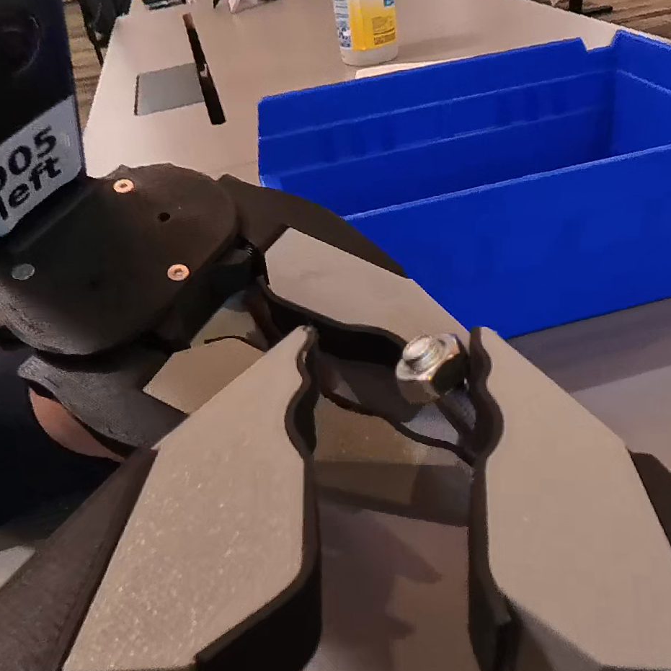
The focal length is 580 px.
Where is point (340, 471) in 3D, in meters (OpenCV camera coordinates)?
(0.003, 0.034, 0.138)

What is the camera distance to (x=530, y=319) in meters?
0.326

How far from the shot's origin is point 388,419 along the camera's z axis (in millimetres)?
143

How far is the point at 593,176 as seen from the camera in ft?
0.879

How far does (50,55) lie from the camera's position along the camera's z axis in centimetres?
14.7

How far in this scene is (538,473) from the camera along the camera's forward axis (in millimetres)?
84

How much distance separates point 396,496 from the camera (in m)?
0.138

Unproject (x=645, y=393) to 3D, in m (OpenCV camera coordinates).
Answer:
(0.162, 0.031, 0.281)

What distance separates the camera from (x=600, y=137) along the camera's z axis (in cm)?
46.9

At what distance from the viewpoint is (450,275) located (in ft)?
0.962

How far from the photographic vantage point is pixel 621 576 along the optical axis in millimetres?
67
